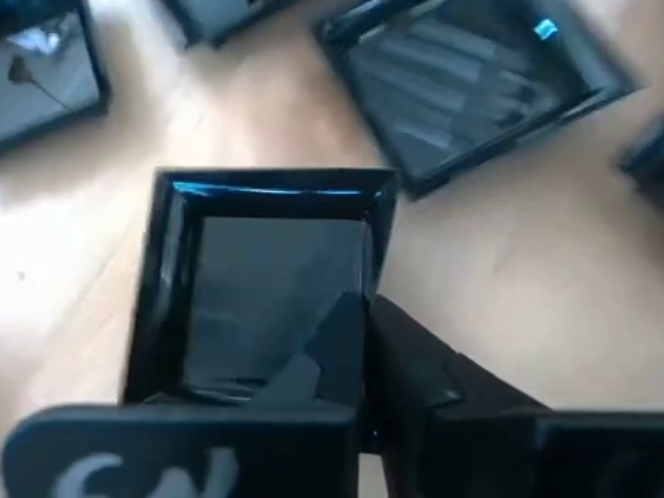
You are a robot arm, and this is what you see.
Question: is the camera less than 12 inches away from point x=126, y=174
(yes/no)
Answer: Yes

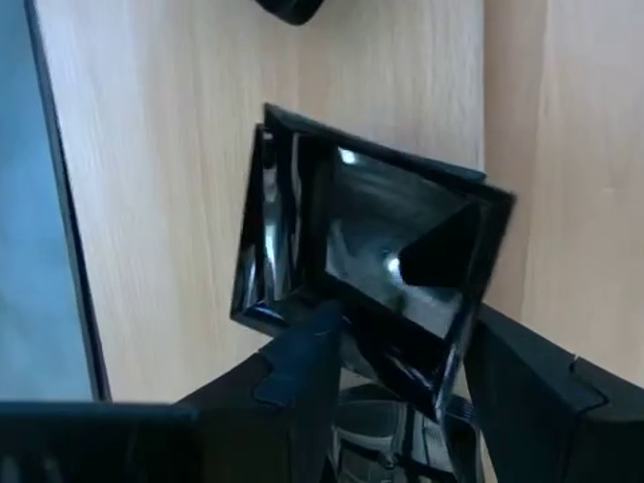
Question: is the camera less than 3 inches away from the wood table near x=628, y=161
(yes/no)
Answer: No

